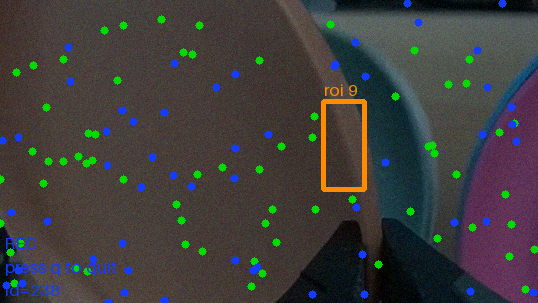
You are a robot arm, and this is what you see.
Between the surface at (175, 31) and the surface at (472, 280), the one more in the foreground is the surface at (472, 280).
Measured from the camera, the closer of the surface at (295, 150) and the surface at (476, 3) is the surface at (295, 150).
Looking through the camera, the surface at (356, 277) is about 7.1 centimeters away.
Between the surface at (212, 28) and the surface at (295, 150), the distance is 3.9 centimeters.
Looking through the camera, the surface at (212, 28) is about 11.7 centimeters away.
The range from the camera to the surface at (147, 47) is 13.4 centimeters.
